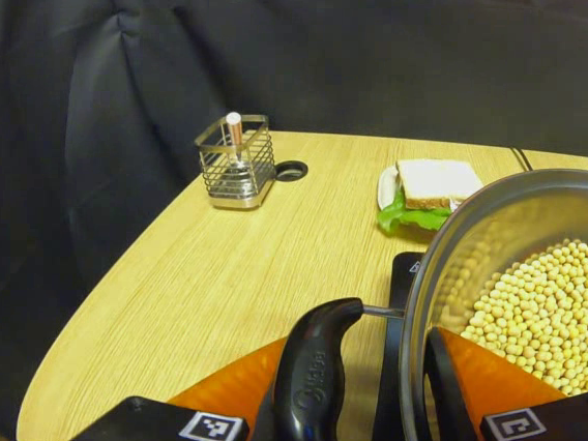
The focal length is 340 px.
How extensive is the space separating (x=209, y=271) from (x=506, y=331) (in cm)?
26.6

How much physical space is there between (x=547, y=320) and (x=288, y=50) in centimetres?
57.1

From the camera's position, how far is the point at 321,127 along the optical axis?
2.034 ft

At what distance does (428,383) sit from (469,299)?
0.091 metres

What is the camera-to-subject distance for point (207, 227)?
14.86 inches

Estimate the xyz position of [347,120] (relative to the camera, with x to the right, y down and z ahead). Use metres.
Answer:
(0.097, -0.215, 0.588)

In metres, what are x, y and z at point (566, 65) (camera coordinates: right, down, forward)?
(0.434, -0.281, 0.335)

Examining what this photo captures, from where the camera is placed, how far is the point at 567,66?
13.18 inches

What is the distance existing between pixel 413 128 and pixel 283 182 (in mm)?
285

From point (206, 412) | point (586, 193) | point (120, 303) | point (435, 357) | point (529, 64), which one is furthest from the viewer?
point (529, 64)

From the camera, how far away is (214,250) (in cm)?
34.6

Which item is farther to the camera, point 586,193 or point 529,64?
point 529,64

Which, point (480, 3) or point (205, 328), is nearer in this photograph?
point (205, 328)

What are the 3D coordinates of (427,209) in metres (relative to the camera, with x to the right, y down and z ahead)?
(0.140, -0.011, 0.326)

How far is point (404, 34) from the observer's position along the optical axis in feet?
1.361

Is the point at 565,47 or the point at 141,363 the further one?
the point at 565,47

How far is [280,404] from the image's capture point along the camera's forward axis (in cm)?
9.0

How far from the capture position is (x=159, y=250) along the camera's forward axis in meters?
0.350

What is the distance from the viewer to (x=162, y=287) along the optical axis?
0.305 meters

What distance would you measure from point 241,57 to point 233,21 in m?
0.084

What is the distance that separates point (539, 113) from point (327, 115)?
0.403m

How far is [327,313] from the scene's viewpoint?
134 mm

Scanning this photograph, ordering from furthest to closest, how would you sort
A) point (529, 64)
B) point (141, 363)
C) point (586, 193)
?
point (529, 64) → point (141, 363) → point (586, 193)
